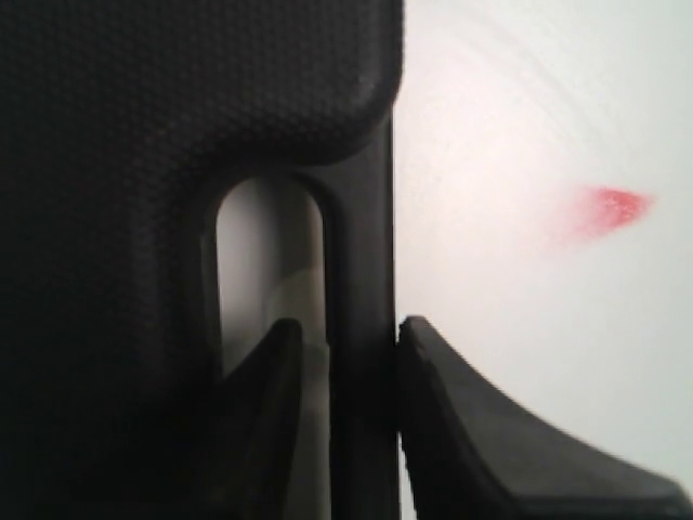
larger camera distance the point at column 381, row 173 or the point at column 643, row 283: point at column 643, row 283
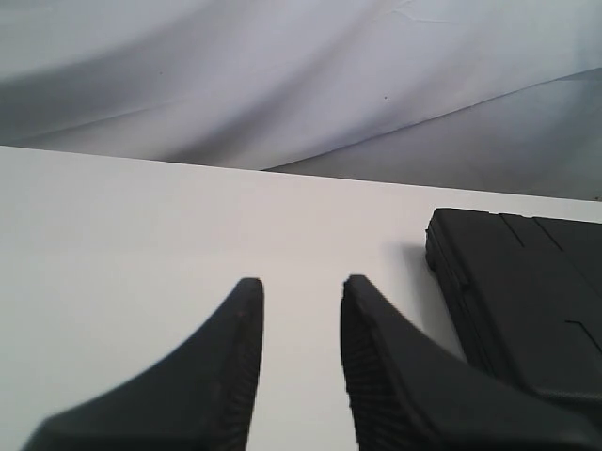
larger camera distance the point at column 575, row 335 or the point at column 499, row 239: point at column 499, row 239
